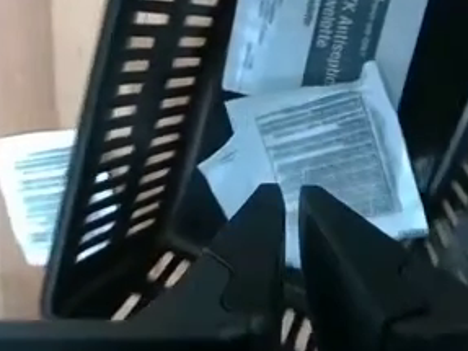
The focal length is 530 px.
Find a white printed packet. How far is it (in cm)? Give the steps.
Location: (318, 136)
Edge pixels: (217, 197), (404, 146)
Apparent span = sqrt((404 - 217)^2 + (197 - 146)^2) = 194 px
True span ≈ 6.6 cm
Distance = focal length * true span / apparent span = 530 * 6.6 / 194 = 18.0 cm
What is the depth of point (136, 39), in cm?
14.6
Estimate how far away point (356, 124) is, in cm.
16.5
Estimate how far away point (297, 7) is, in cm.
16.7
